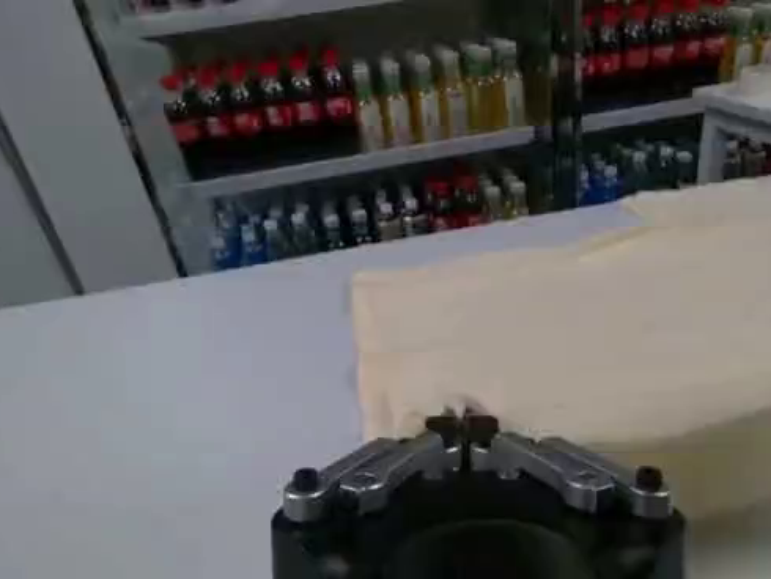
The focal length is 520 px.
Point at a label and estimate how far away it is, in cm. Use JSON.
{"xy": [370, 115], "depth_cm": 125.0}
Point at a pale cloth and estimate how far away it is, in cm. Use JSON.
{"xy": [705, 342], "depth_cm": 37.3}
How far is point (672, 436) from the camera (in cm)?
30.1
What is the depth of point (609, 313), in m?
0.420
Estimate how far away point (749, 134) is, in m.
1.039
